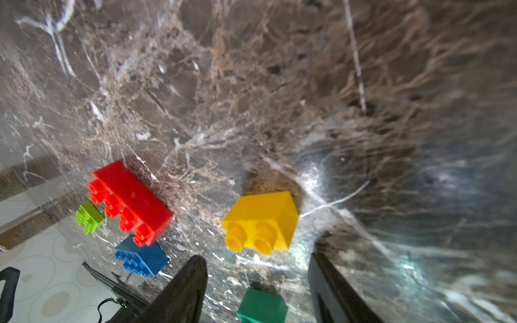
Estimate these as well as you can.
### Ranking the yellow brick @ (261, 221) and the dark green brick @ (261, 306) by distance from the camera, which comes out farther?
The dark green brick.

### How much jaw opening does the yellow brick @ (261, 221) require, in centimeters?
Probably around 3.7 cm.

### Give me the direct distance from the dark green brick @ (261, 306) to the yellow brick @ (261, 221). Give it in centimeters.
Estimated: 9.3 cm.

